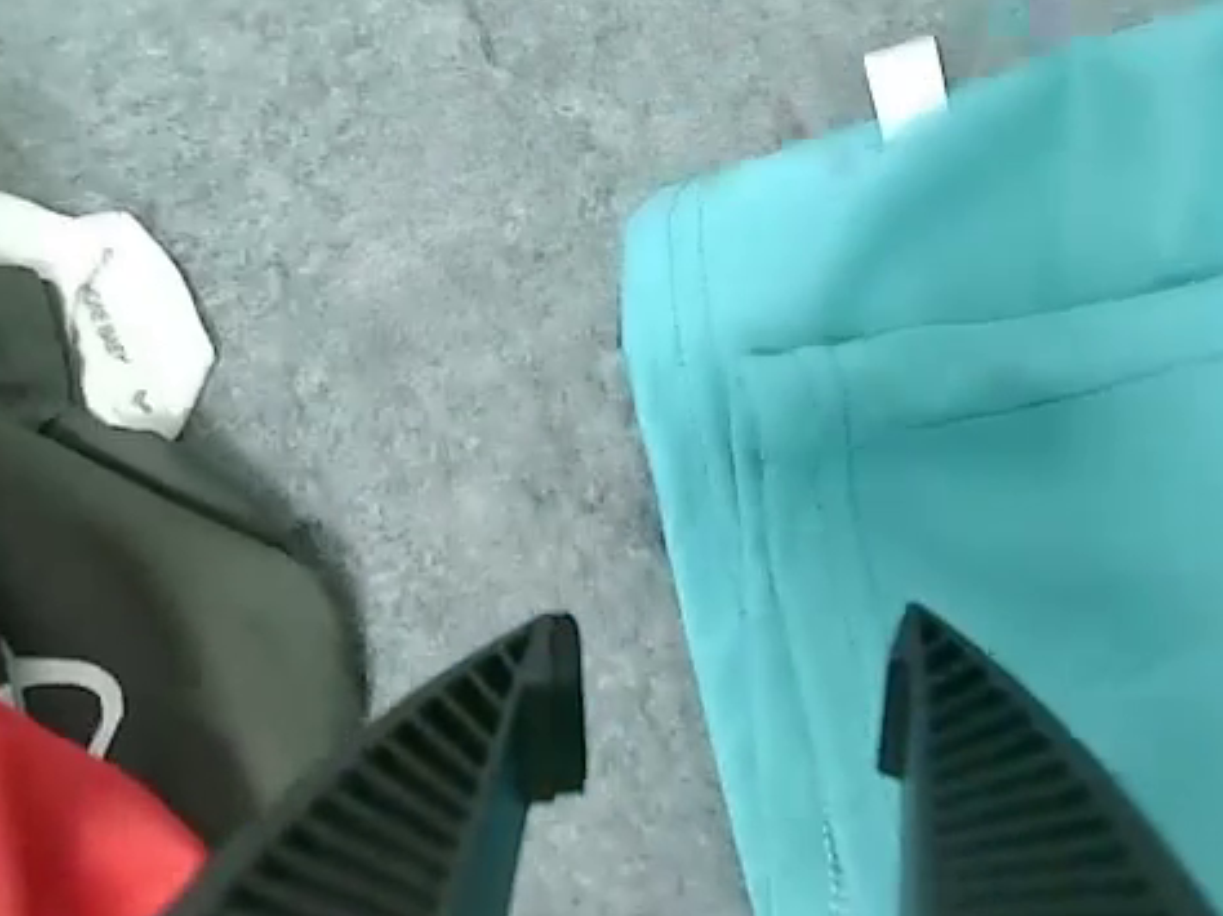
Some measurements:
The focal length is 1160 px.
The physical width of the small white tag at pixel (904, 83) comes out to 1.5 centimetres.
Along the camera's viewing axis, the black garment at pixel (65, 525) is 22.9 centimetres out.
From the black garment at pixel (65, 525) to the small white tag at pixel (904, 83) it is 18.7 centimetres.
